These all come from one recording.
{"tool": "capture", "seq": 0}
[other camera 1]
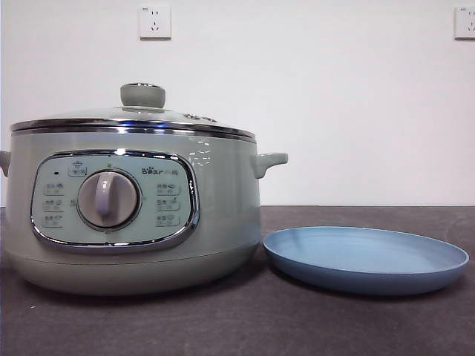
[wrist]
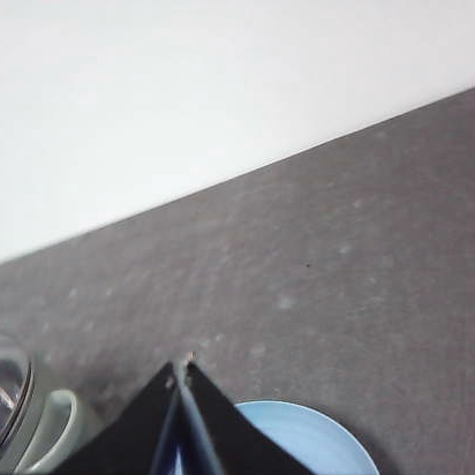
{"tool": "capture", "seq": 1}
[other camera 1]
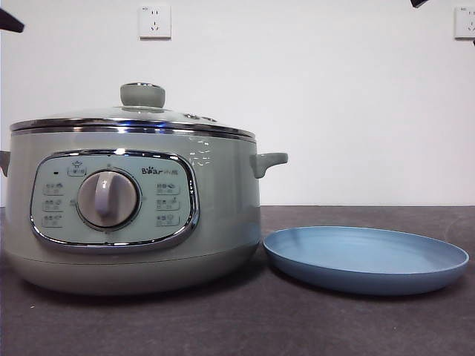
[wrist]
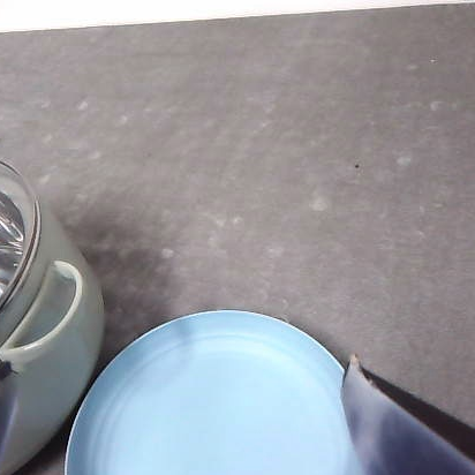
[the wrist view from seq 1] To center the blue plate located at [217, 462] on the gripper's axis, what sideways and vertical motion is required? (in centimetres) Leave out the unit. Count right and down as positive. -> [2.5, 17.0]
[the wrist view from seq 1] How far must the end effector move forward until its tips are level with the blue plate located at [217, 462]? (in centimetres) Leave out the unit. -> 16.3
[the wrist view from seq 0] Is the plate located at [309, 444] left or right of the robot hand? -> right
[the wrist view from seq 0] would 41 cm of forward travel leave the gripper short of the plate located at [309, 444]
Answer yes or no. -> no
